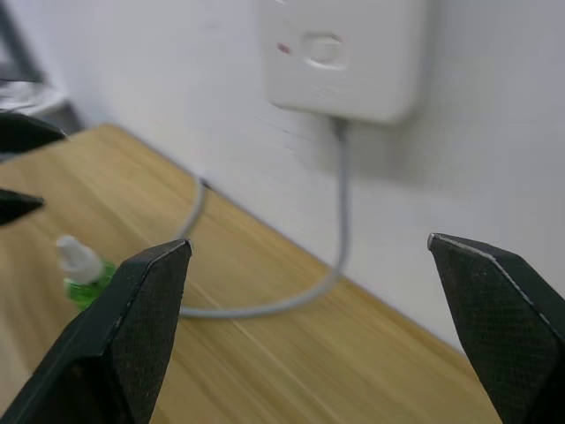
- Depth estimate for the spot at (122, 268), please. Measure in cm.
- 7.5 cm
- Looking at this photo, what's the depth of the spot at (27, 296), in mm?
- 327 mm
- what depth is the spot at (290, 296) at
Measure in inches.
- 12.0 in
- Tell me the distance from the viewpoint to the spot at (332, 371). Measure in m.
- 0.255 m
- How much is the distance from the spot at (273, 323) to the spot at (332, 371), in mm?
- 60 mm
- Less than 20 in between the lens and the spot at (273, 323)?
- yep
